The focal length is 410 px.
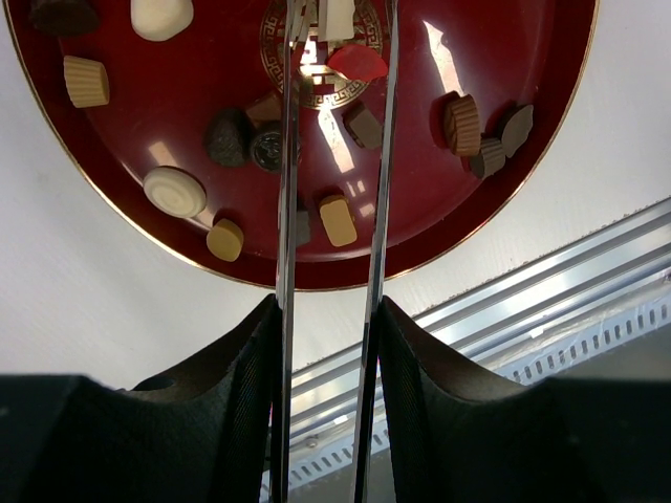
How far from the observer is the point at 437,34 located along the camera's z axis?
0.787 feet

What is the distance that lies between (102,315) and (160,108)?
158 mm

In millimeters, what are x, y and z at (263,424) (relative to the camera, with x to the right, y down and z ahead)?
(-18, 42, 100)

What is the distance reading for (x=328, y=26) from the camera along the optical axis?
213mm

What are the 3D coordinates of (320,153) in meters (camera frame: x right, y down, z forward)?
(-0.010, -0.064, 0.262)

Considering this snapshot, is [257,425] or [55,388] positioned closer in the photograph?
[55,388]

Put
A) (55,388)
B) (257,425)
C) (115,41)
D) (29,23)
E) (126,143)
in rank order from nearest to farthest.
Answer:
(55,388) → (257,425) → (29,23) → (115,41) → (126,143)

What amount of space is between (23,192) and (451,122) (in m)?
0.266

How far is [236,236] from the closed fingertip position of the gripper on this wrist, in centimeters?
13.0

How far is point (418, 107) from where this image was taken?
0.257 m

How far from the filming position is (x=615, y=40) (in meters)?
0.258

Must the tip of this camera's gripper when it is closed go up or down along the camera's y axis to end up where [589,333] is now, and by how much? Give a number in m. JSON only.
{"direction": "down", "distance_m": 0.054}

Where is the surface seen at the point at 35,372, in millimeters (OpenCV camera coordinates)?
(-230, 91, 311)

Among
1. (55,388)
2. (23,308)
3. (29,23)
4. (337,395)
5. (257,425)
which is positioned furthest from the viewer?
(337,395)

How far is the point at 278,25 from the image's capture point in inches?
8.89

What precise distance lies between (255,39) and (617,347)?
40.2cm

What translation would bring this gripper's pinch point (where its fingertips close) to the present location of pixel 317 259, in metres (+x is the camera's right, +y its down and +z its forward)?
(-0.010, -0.014, 0.143)

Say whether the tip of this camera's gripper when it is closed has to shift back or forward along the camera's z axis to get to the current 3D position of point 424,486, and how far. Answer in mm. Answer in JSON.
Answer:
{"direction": "back", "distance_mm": 75}

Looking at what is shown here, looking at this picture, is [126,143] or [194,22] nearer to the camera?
[194,22]

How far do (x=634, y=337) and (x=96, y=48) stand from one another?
18.80 inches

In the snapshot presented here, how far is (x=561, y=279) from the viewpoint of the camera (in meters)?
0.338

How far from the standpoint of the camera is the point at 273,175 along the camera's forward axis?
26.3cm

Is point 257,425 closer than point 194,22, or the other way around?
point 257,425

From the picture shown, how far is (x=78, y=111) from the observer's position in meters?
0.225

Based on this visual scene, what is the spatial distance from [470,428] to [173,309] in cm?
28.8

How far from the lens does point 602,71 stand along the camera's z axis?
10.47 inches
